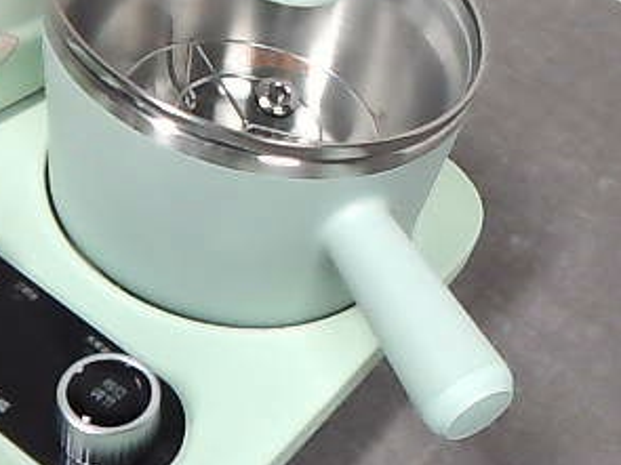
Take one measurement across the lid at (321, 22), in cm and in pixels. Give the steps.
Real size ~ 15.8 cm
Endpoints: (47, 22), (478, 22)
Apparent size = 478 - 47 = 431 px
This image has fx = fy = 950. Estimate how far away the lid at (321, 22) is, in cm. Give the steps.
Depth = focal length * real size / apparent size = 950 * 15.8 / 431 = 34.8 cm
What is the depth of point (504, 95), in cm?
59.8
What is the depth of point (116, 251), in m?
0.348
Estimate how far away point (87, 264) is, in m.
0.363
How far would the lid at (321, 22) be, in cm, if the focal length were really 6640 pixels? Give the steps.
Depth = focal length * real size / apparent size = 6640 * 15.8 / 431 = 243.4 cm
